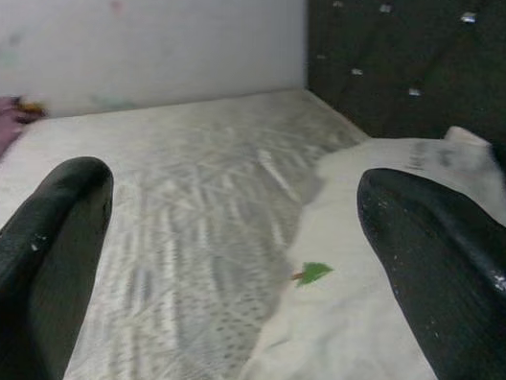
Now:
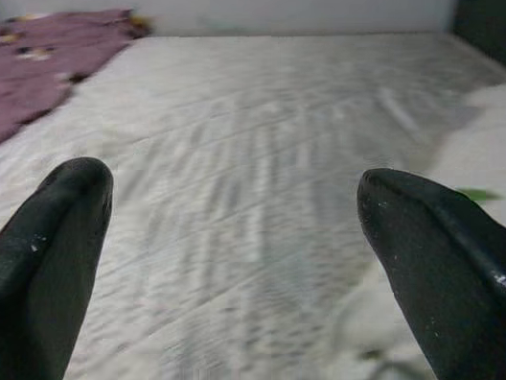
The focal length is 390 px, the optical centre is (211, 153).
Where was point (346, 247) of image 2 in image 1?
[245, 316]
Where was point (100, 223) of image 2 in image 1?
on the gripper
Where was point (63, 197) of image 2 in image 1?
on the gripper
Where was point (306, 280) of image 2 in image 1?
[216, 355]
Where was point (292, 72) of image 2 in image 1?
[184, 144]
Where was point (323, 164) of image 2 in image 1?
[219, 238]
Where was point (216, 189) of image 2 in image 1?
[130, 282]
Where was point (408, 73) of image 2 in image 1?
[279, 133]
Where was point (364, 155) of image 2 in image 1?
[251, 223]
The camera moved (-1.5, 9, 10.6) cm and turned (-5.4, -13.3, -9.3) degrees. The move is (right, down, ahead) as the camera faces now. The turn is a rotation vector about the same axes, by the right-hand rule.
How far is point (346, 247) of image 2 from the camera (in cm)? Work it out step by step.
Match in image 1: (245, 316)
Lens distortion: small
Corrected for the turn = (245, 316) rotated by (5.4, 13.3, 9.3) degrees = (312, 291)
Shift in y = 291 - 247 = 44 px
Pixels from centre = 291 - 153 = 138 px
Depth = (focal length · move down - pixels from centre · move ahead) / shift = (390 · 9 - 138 · 10.6) / 44 = (3510 - 1462.8) / 44 = 2047.2 / 44 = 46.5 cm
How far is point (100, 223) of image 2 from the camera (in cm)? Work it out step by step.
Match in image 1: it moves with the camera, so can't triangulate
Depth ≈ 9.5 cm
